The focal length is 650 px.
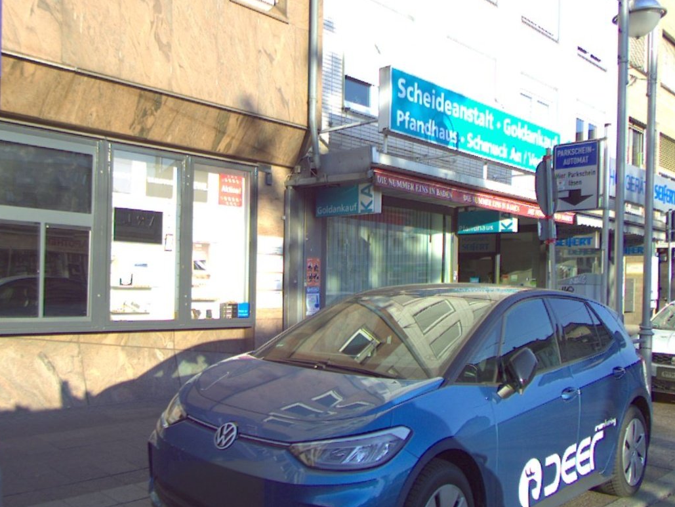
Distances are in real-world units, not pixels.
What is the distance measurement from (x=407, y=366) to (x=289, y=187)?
478 cm

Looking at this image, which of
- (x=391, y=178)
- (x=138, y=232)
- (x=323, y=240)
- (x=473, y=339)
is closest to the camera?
(x=473, y=339)

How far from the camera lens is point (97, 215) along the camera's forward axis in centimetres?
725

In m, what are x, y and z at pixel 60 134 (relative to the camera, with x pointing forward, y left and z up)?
(6.94, 3.08, 1.28)

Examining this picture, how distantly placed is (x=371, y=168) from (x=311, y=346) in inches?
189

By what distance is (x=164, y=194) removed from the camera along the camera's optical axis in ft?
27.0

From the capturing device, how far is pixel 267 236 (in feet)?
30.6

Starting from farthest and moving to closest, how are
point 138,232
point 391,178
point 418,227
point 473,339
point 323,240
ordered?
point 418,227 → point 323,240 → point 391,178 → point 138,232 → point 473,339

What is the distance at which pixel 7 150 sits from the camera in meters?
6.54

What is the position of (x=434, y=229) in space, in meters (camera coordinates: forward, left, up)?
(13.24, -1.84, 0.44)

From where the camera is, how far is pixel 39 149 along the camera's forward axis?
6.77 meters

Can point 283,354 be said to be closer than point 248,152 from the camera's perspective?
Yes

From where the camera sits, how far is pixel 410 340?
5329 mm

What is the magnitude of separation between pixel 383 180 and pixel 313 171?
3.19 feet

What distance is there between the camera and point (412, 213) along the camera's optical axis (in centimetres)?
1371

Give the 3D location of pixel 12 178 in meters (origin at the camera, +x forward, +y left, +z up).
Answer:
(6.51, 3.44, 0.78)

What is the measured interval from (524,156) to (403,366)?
7638mm

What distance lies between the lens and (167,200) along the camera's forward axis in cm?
826

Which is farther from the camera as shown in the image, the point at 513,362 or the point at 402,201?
the point at 402,201

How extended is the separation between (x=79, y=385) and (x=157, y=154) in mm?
2979

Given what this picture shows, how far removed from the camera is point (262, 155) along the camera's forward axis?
9.12 m

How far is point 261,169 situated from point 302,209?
956 mm

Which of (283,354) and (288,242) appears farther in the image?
(288,242)
